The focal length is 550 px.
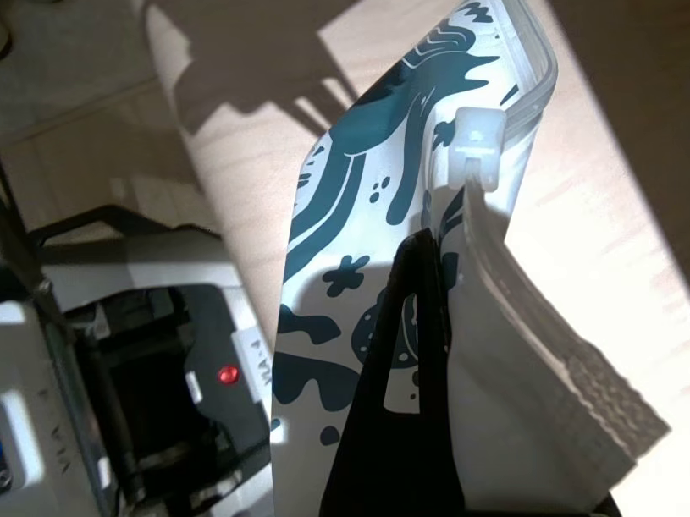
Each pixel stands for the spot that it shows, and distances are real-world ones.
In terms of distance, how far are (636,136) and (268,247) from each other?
0.202 meters

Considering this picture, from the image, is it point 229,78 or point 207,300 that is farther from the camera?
point 207,300

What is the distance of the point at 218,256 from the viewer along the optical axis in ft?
2.636

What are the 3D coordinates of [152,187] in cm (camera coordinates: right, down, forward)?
(-36.3, -13.6, 107.6)

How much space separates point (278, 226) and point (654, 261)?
0.195 m

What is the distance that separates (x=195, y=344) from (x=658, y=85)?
0.671 metres

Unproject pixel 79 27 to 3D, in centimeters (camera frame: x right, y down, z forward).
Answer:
(-52.7, -46.1, 114.0)

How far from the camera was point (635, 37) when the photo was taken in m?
0.287

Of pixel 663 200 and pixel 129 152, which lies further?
pixel 129 152

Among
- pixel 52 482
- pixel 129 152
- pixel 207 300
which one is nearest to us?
pixel 52 482

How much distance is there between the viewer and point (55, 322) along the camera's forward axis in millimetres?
455

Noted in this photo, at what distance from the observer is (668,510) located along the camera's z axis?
25.2 centimetres

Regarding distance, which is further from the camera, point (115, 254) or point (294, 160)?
point (115, 254)

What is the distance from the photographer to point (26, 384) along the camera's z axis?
1.278 ft

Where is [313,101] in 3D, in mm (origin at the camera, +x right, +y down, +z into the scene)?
(-16, -82, 287)

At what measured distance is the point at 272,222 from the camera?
280mm

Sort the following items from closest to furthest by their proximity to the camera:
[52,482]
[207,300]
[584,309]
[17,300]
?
[584,309]
[52,482]
[17,300]
[207,300]

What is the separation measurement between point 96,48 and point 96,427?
0.920 metres

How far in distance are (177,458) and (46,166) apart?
2.103ft

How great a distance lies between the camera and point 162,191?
1074 millimetres

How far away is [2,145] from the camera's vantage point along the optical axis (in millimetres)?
1123

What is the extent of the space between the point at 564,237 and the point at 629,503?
135 mm

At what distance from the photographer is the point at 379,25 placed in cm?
29.2
